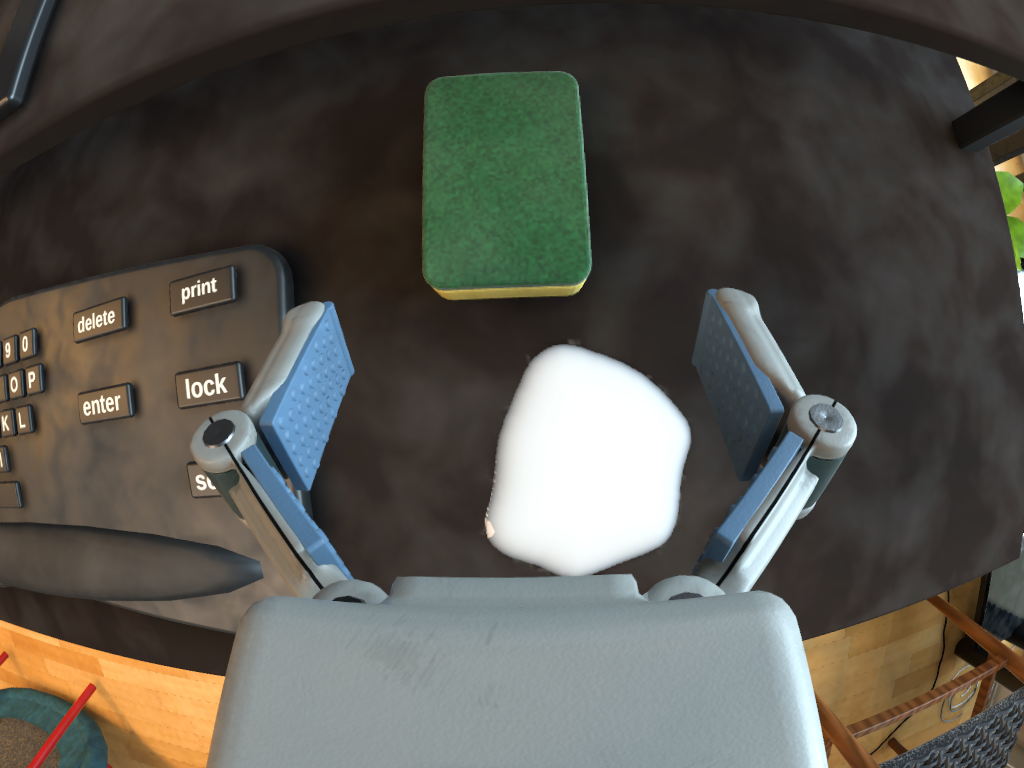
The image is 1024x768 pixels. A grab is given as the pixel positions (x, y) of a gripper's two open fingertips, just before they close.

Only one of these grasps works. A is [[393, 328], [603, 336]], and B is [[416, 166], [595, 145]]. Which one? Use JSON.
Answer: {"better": "B", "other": "slips"}

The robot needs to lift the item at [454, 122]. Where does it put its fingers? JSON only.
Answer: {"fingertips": [[409, 198], [605, 189]]}

